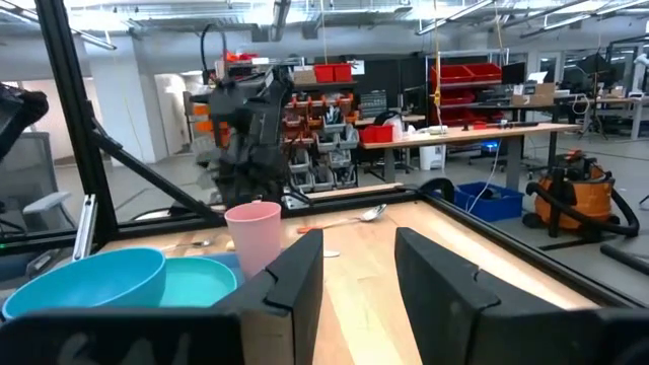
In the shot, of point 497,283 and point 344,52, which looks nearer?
point 497,283

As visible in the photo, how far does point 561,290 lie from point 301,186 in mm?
2006

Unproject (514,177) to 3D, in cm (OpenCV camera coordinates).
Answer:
(173.0, -5.8, 299.1)

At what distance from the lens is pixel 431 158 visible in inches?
149.60

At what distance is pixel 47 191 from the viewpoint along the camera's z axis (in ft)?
5.968

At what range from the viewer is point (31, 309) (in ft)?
1.114

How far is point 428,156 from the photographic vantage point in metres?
3.797

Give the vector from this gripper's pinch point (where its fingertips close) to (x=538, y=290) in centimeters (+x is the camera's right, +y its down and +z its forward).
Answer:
(26.1, 11.7, 30.6)

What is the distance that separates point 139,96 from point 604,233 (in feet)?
18.619

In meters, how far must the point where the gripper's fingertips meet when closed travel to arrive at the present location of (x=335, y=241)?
0.506

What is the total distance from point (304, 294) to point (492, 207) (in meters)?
2.882

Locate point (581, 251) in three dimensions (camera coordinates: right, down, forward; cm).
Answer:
(162.4, 43.0, 206.5)

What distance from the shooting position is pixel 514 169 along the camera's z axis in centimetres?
298.7

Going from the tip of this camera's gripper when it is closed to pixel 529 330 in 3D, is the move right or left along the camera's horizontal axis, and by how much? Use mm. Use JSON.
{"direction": "right", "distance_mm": 18}

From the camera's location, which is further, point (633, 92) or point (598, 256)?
point (633, 92)

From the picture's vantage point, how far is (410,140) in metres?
2.400

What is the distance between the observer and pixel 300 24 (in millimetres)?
4863

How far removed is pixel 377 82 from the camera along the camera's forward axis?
4.155 meters

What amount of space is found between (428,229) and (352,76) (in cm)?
184.2

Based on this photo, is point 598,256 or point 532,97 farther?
point 532,97

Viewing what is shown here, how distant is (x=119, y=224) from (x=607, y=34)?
689.5 cm

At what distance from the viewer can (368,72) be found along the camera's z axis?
4.147 meters

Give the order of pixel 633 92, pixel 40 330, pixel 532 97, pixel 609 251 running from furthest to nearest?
pixel 633 92, pixel 532 97, pixel 609 251, pixel 40 330

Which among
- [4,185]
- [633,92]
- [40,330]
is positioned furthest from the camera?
[633,92]

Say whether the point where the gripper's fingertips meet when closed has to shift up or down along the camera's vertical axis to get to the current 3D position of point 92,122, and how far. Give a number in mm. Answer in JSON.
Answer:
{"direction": "up", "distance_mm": 140}

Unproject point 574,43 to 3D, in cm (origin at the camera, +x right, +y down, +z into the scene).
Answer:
(386.3, -219.3, 505.1)

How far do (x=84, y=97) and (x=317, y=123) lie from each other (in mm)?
1730
